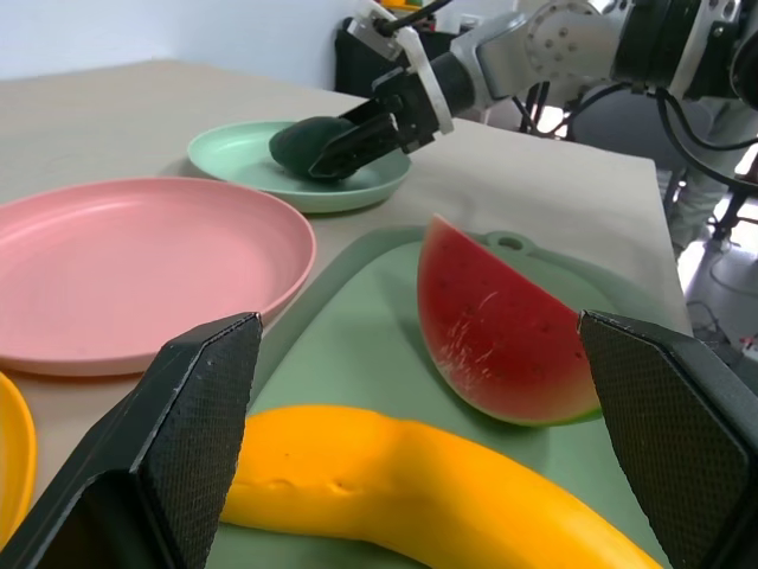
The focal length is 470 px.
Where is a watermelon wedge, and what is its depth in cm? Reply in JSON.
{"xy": [503, 344], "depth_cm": 20.0}
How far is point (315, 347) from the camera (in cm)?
23.2
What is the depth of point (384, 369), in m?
0.225
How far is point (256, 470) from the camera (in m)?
0.142
